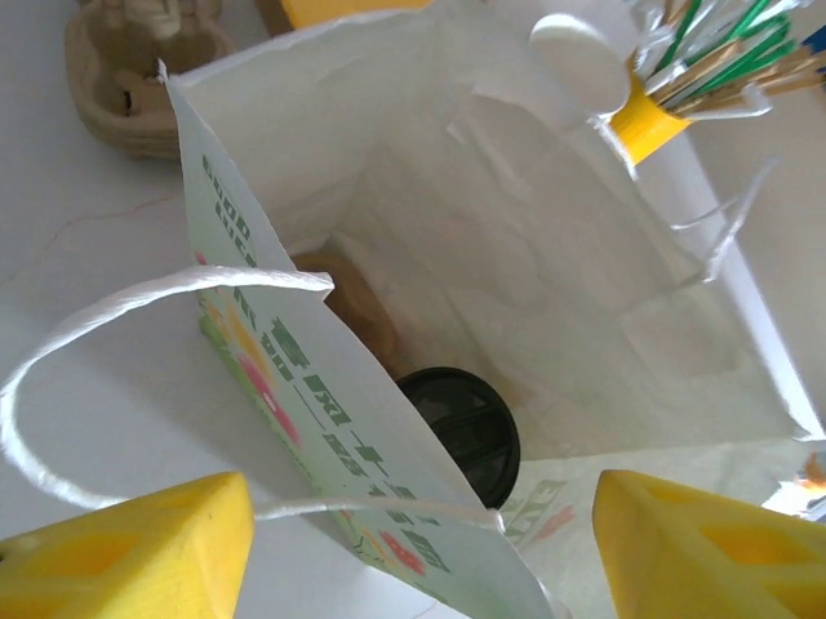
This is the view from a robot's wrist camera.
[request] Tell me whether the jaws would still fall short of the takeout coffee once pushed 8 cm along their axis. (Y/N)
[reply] Y
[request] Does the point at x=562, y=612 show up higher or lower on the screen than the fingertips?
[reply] lower
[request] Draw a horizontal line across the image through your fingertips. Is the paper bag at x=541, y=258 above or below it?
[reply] above
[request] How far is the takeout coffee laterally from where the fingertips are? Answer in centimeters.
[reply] right 2.2
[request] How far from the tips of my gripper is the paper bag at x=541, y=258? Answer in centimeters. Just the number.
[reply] 15.7
